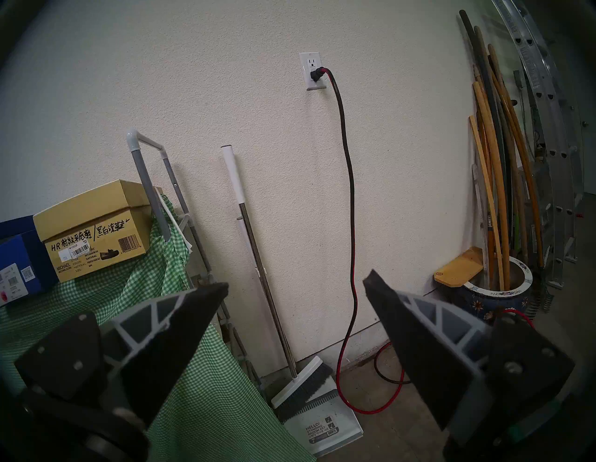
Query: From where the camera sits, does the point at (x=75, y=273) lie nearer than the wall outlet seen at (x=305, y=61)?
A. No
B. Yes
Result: B
